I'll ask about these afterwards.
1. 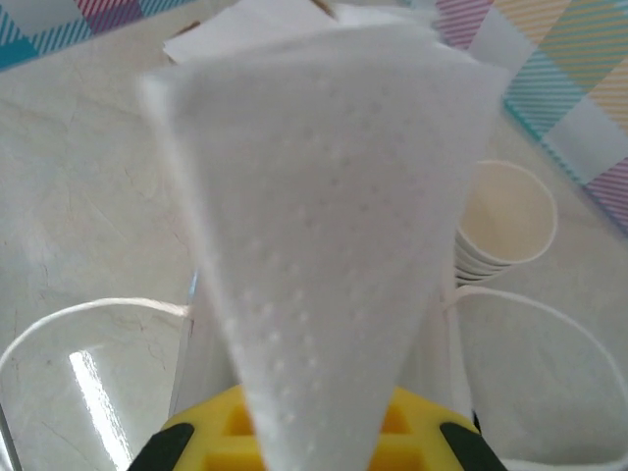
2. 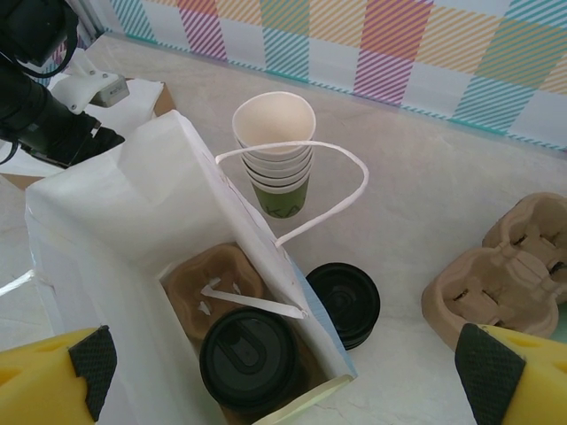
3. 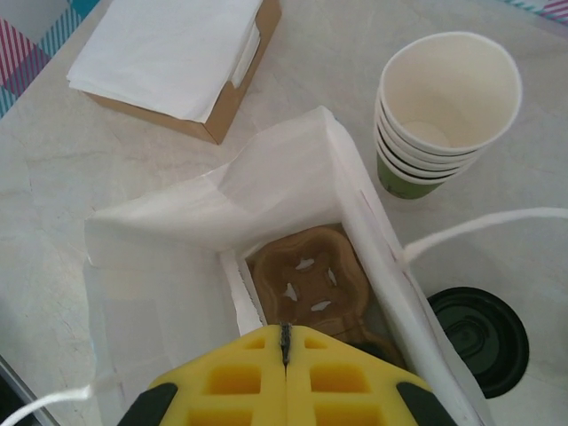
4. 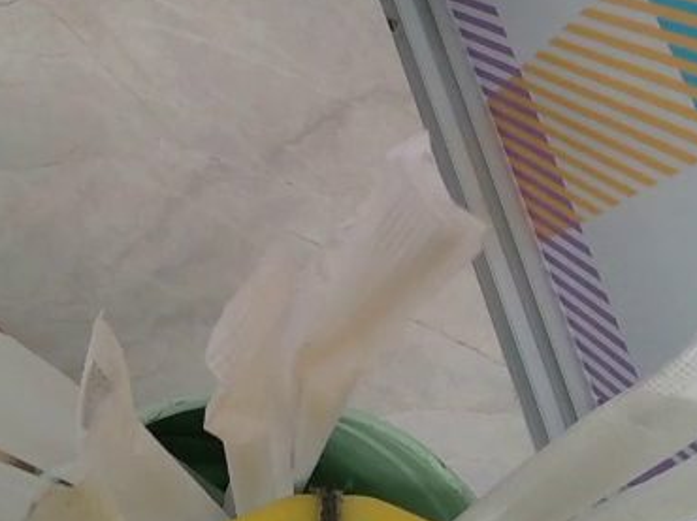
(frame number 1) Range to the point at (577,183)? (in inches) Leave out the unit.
20.6
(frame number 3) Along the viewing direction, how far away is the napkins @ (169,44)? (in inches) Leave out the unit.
16.5
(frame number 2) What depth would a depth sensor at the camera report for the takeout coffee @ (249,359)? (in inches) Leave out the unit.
11.8
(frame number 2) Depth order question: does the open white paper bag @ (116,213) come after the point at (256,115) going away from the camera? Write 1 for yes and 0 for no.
0
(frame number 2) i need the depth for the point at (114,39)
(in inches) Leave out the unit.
29.3
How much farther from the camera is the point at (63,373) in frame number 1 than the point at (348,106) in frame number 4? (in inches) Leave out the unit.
2.4
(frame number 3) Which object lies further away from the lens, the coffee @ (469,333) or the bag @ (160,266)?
coffee
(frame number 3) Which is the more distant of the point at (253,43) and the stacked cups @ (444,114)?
point at (253,43)
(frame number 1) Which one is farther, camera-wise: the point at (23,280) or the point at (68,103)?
point at (68,103)
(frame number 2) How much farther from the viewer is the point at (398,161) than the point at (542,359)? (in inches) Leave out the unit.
18.6
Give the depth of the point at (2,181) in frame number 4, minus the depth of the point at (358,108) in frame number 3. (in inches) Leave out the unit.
-5.7
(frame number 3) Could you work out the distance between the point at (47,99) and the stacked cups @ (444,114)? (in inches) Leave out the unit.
21.4
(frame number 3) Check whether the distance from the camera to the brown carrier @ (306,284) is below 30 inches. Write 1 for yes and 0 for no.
1
